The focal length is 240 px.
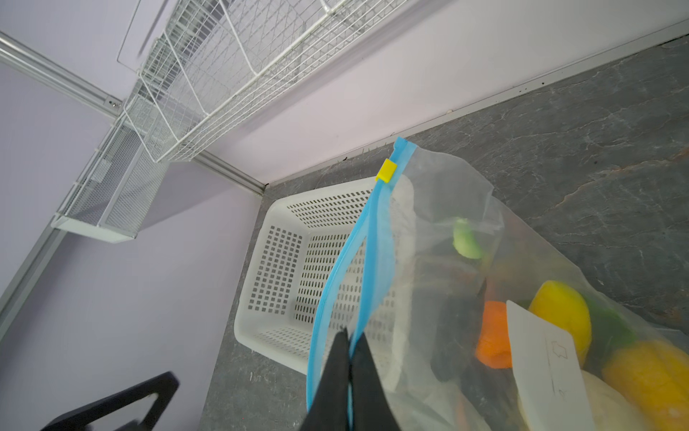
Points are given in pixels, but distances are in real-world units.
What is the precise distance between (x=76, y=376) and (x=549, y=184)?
2.943 feet

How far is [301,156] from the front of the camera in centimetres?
68.2

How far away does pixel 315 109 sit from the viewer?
534mm

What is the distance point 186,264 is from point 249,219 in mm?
227

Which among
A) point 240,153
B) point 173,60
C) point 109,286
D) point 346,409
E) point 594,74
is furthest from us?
point 240,153

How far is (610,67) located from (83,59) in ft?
3.008

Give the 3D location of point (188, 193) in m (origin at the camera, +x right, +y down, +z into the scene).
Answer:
(-0.462, -0.039, 0.700)

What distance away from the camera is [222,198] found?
2.536 ft

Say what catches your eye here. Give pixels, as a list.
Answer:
- zipper (372, 242)
- bag (447, 194)

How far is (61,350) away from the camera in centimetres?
47.6

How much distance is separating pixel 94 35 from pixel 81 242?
389 mm

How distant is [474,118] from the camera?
0.428 m

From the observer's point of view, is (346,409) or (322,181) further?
(322,181)

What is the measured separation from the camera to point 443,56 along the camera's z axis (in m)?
0.398

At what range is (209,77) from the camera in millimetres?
462

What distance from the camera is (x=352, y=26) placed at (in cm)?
23.4

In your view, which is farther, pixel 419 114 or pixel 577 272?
pixel 419 114

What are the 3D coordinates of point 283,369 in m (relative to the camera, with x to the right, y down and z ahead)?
(-0.130, 0.304, 0.483)
